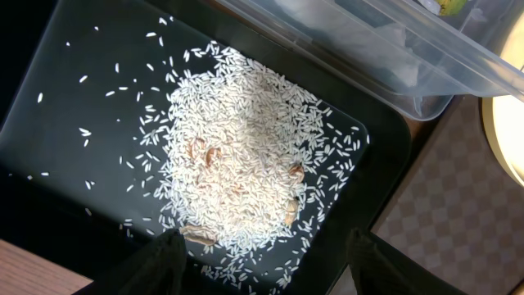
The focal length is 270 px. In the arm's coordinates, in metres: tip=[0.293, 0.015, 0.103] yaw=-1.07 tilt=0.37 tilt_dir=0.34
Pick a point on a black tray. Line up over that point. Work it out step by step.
Black tray: pixel (33, 138)
Going straight down, the gripper lands at: (254, 179)
Gap right in the image ≈ -0.164 m
Gap up in the image ≈ 0.030 m
Image right, in the arm's axes = (cos(yaw), sin(yaw)) = (cos(-1.07), sin(-1.07)) = (0.480, -0.877)
Image up, in the arm's axes = (-sin(yaw), cos(yaw)) = (0.877, 0.480)
Move = gap right × image right + gap up × image up = -0.164 × (0.480, -0.877) + 0.030 × (0.877, 0.480) = (-0.052, 0.158) m
New position = tip + move = (0.293, 0.015) + (-0.052, 0.158) = (0.241, 0.173) m
Distance to move = √((-0.052)² + 0.158²) = 0.166 m
Already lined up (within 0.02 m)? 0.166 ≥ 0.02, so no
